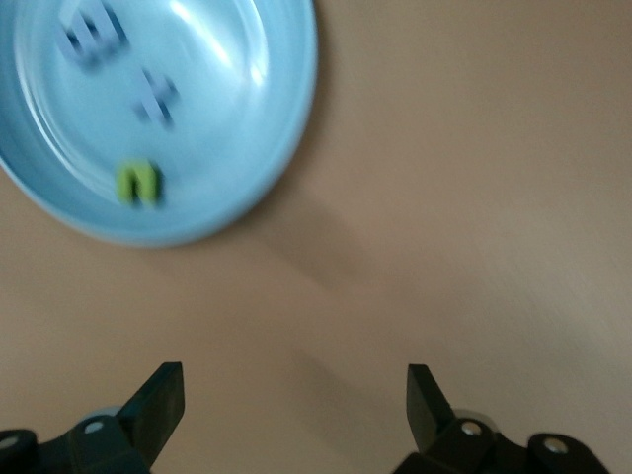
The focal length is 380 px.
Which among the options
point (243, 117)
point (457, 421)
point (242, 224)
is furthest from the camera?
point (242, 224)

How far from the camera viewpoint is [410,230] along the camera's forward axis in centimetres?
21.8

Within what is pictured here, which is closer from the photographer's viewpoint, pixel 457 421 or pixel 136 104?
pixel 457 421

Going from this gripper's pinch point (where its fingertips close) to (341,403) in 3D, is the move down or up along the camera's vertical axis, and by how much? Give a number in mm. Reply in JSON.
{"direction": "down", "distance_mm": 41}

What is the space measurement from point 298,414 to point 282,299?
0.079 m

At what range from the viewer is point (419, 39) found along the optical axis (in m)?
0.199

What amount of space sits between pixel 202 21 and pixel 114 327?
19.7 cm

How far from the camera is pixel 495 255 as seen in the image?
215 mm

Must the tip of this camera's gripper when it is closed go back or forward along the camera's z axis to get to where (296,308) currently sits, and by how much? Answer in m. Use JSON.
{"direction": "forward", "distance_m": 0.071}

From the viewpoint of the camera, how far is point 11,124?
0.219 m

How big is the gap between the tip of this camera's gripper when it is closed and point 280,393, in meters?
0.092

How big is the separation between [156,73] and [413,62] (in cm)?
14.1

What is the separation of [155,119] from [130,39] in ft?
0.146

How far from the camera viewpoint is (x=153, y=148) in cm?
22.1

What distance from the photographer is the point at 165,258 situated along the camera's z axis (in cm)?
24.0

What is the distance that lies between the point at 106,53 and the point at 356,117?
5.75 inches

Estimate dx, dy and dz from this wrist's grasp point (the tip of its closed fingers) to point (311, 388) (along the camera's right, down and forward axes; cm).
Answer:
(0.5, 3.2, 8.0)

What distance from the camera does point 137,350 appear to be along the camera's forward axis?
25.5 cm

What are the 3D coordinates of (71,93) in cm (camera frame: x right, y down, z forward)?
(-14.4, -8.6, 22.1)

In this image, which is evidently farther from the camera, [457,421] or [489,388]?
[489,388]

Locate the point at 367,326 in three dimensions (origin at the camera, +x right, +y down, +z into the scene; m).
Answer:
(0.029, 0.051, 0.232)

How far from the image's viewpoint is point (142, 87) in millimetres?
213

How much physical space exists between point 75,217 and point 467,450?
0.224 metres

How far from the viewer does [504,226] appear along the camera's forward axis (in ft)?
0.693

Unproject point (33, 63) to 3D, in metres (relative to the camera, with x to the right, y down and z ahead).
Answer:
(-0.165, -0.103, 0.219)

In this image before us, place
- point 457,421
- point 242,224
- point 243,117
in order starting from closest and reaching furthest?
1. point 457,421
2. point 243,117
3. point 242,224
